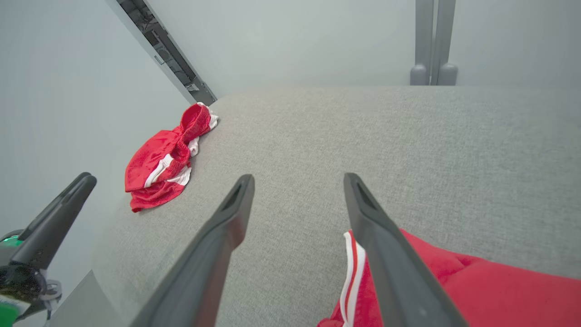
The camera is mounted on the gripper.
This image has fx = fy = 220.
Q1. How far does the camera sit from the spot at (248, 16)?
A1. 71.9 centimetres

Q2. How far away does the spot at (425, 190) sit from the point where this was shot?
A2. 23.0 centimetres

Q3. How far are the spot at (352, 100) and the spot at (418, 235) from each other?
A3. 24.7 centimetres

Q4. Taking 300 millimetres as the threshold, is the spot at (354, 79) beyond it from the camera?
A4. yes

